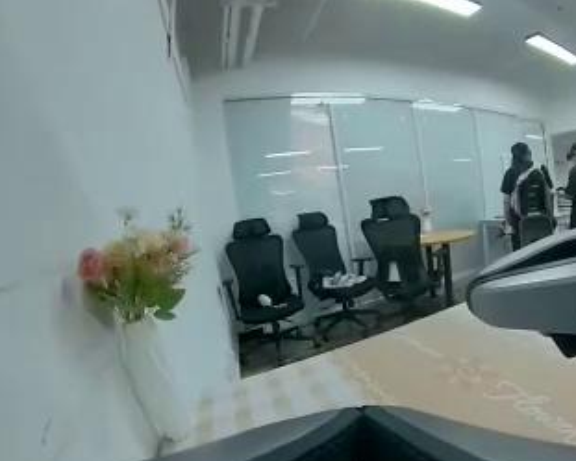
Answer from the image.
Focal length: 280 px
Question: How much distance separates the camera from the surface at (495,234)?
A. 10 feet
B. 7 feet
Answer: A

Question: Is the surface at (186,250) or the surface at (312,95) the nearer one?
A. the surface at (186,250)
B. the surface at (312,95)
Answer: A

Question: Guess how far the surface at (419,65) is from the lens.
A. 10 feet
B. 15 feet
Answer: A

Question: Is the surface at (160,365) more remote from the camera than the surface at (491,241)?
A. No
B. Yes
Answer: A

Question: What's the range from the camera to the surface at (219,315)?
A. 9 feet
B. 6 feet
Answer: B

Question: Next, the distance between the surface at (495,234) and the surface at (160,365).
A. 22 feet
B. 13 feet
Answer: B

